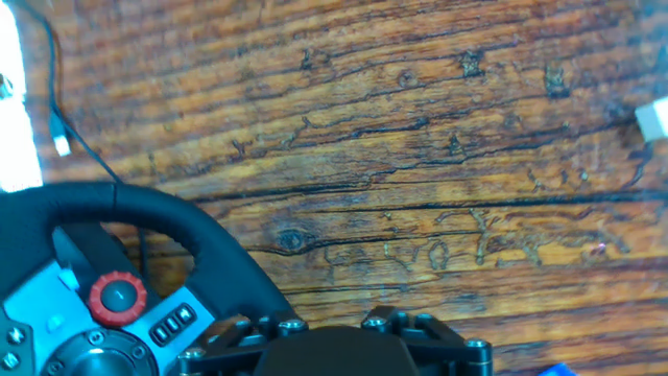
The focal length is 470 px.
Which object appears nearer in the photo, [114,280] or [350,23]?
[114,280]

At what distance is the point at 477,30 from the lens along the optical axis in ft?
1.45

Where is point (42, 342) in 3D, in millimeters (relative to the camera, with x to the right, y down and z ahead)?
(-184, 91, 293)

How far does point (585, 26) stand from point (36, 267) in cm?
48.2

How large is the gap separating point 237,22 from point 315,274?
0.836ft

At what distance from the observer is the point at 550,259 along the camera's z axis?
43.0 centimetres

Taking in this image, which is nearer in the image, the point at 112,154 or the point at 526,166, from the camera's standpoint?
the point at 526,166

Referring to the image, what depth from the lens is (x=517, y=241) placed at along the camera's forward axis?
0.43 metres

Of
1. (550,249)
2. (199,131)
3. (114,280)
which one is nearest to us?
(114,280)

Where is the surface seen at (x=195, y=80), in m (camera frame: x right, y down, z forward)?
(-0.139, -0.111, 0.462)

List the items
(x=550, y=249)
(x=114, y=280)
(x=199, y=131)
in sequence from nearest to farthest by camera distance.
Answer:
1. (x=114, y=280)
2. (x=550, y=249)
3. (x=199, y=131)

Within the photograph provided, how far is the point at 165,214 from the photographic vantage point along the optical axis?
1.157 ft

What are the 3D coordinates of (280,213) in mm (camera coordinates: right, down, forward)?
(-56, 18, 454)

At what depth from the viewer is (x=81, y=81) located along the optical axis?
0.47 metres

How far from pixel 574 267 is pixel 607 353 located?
0.268 ft

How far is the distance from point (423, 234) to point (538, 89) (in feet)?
0.56

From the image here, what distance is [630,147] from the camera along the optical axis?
0.43 metres

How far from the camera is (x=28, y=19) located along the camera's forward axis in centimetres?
47.6

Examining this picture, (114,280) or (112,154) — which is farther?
(112,154)

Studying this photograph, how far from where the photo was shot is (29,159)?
475 millimetres

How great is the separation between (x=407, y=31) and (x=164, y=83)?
24.1 cm

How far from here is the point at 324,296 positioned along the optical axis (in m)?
0.45

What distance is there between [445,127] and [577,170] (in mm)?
125
